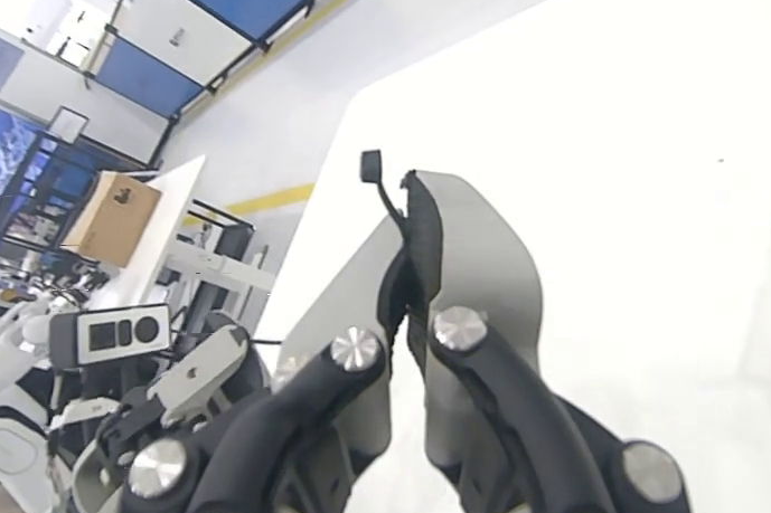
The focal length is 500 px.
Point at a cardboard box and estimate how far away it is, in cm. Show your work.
Location: (114, 217)
Opposite edges: (91, 260), (132, 179)
Apparent size = sqrt((132 - 91)^2 + (260 - 179)^2) = 91 px
Real size ≈ 29.9 cm
Depth = focal length * real size / apparent size = 500 * 29.9 / 91 = 164.3 cm
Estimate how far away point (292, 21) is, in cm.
373.6
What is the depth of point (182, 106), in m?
4.660
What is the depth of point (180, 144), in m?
4.707
